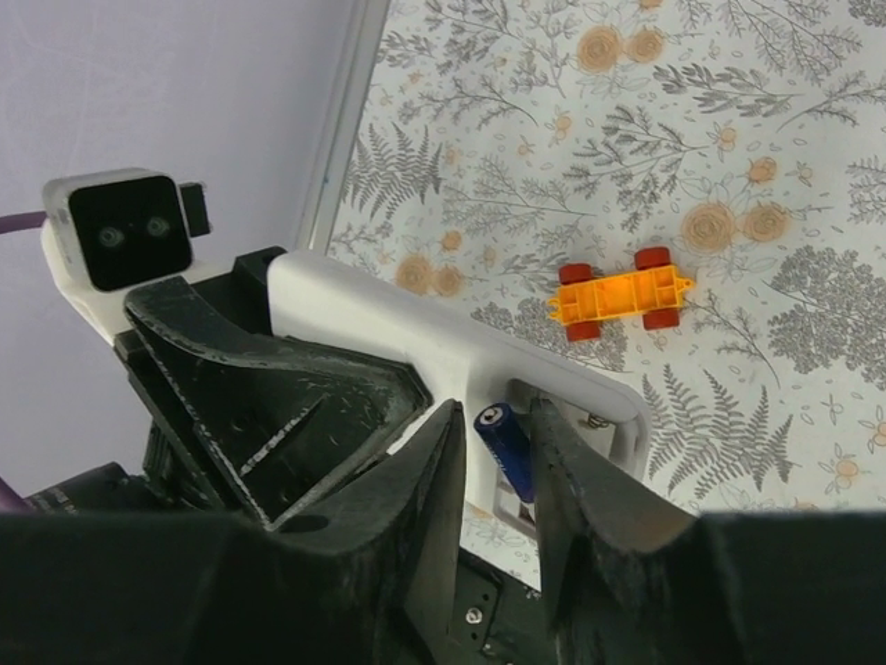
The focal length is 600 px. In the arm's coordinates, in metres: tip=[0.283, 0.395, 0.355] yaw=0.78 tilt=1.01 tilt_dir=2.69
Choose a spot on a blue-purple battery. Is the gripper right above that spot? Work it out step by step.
Blue-purple battery: pixel (496, 423)
Where the gripper would land: (508, 411)
Offset right in the image ≈ 0.004 m
Offset up in the image ≈ -0.001 m
Image right, in the arm's axes = (cos(yaw), sin(yaw)) = (cos(0.78), sin(0.78)) = (0.711, 0.703)
Image up, in the arm's axes = (-sin(yaw), cos(yaw)) = (-0.703, 0.711)
Move = offset right * image right + offset up * image up = 0.004 * (0.711, 0.703) + (-0.001) * (-0.703, 0.711) = (0.004, 0.002) m
Goal = tip + move = (0.283, 0.395) + (0.004, 0.002) = (0.287, 0.397) m
Distance to move = sqrt(0.004^2 + 0.002^2) = 0.004 m
Lined up (within 0.02 m)? 0.004 < 0.02, so yes
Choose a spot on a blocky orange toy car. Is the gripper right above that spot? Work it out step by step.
Blocky orange toy car: pixel (643, 291)
Where the gripper would land: (508, 411)
Offset right in the image ≈ -0.053 m (measured in the arm's xy plane; from this camera angle, the point appears right of the landing spot)
Offset up in the image ≈ 0.070 m
Image right, in the arm's axes = (cos(yaw), sin(yaw)) = (cos(0.78), sin(0.78)) = (0.711, 0.703)
Image up, in the arm's axes = (-sin(yaw), cos(yaw)) = (-0.703, 0.711)
Move = offset right * image right + offset up * image up = -0.053 * (0.711, 0.703) + 0.070 * (-0.703, 0.711) = (-0.087, 0.013) m
Goal = tip + move = (0.283, 0.395) + (-0.087, 0.013) = (0.196, 0.408) m
Distance to move = sqrt((-0.087)^2 + 0.013^2) = 0.088 m
Lined up (within 0.02 m)? 0.088 >= 0.02, so no
